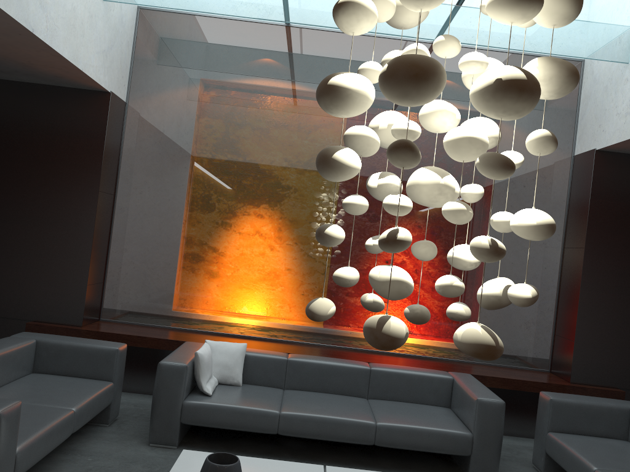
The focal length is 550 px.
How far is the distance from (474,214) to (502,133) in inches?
37.9

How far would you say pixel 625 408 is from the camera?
455cm

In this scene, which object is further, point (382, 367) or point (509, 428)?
point (509, 428)

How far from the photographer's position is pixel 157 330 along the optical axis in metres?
5.78

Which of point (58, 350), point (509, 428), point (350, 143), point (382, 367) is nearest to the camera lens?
point (350, 143)

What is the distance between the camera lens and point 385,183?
5.63 feet

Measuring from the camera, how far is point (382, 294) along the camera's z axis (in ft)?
4.70

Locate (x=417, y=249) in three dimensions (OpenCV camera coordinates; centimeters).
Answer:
(30, 4, 158)

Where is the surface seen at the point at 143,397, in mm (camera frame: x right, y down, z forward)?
(-1703, 1599, 5404)

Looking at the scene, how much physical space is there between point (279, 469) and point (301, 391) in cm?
118

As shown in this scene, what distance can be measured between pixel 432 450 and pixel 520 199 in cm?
308

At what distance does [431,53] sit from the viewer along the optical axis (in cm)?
606

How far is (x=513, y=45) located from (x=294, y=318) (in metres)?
3.52

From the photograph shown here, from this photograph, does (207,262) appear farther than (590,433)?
Yes

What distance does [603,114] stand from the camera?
5.54 m

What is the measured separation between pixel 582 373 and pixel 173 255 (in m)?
4.46

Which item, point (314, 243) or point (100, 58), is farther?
point (314, 243)

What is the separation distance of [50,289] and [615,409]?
5333mm

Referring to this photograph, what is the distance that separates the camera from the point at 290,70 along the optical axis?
6.05 metres

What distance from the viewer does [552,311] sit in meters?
6.03

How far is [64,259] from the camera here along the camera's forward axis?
217 inches

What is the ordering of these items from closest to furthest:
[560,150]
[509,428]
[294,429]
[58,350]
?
[294,429] → [58,350] → [509,428] → [560,150]

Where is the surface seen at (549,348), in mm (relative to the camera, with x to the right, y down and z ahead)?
(2583, 1246, 6020)
